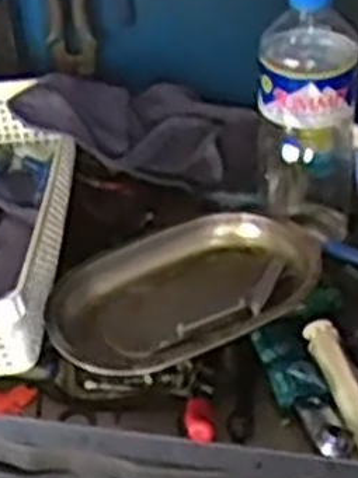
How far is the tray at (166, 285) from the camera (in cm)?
84.0
